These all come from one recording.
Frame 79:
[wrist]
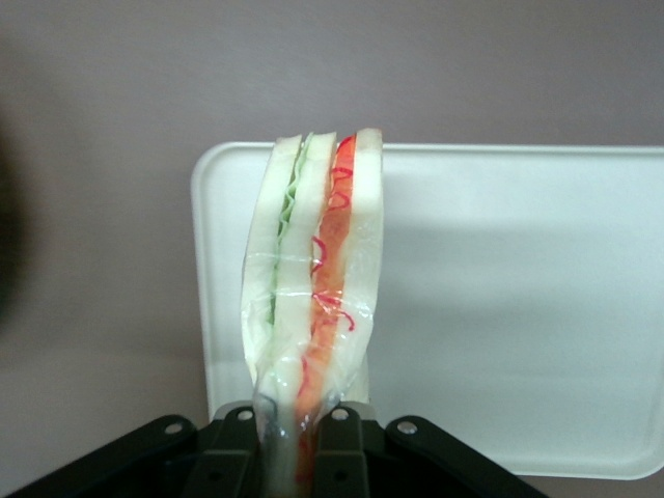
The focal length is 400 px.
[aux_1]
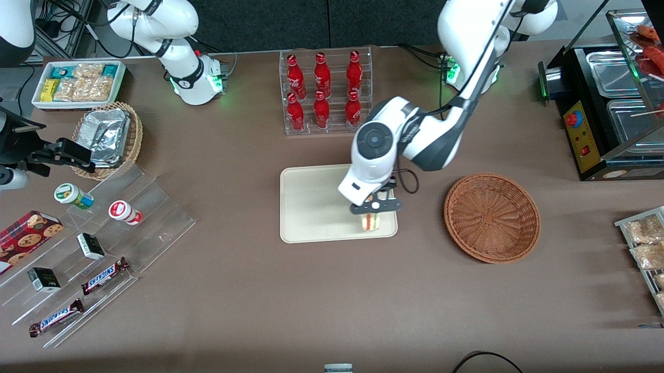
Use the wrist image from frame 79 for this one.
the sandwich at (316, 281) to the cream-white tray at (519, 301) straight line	23.0 cm.
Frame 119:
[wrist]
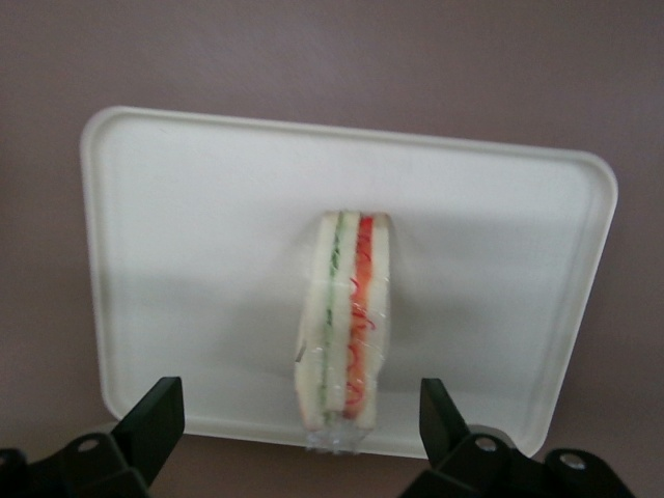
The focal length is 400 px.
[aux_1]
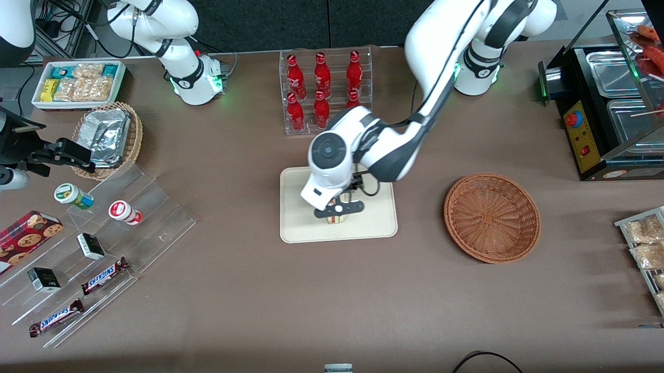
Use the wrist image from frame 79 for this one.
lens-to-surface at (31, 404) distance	35.4 cm.
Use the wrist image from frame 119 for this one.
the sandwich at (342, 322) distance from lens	25.3 cm.
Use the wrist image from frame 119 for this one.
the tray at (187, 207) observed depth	30.1 cm.
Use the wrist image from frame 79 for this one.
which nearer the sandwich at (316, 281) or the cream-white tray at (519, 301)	The sandwich.
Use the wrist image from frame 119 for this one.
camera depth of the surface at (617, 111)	27.4 cm.
